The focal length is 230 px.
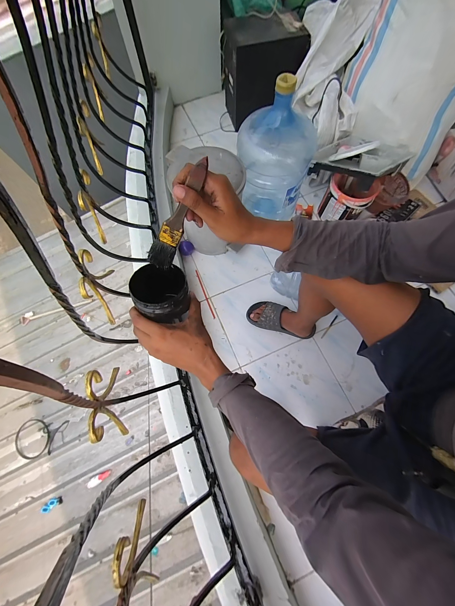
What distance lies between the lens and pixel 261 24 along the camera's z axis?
985 mm

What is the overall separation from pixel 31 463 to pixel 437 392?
2.478 m

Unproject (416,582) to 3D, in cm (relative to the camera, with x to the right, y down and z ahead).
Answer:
(14.3, 21.1, 17.2)

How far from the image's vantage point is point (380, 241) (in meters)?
0.353

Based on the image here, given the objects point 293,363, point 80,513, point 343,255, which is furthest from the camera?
point 80,513

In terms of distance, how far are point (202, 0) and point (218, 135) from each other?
1.694 ft

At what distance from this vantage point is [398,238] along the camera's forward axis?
33.8 centimetres

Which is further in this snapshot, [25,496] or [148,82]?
[25,496]

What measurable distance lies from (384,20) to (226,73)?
2.162ft

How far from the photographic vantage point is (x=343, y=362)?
0.852 metres

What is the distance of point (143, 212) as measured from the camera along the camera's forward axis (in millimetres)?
896

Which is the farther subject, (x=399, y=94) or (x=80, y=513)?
(x=80, y=513)

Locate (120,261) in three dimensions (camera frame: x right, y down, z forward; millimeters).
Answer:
(-1004, -384, 2139)

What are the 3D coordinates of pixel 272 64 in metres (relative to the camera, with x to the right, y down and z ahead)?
(0.203, -1.064, 1.019)

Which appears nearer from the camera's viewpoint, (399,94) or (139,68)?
(399,94)

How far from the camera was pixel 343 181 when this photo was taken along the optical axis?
96.7cm

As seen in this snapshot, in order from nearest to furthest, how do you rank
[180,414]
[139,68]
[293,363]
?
1. [180,414]
2. [293,363]
3. [139,68]

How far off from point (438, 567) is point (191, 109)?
174.8 centimetres

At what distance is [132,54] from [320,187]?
3.450 feet

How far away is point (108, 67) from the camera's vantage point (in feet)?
3.059

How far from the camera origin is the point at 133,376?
1800 mm

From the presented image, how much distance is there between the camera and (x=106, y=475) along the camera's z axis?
63.73 inches

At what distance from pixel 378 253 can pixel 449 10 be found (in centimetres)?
105.1
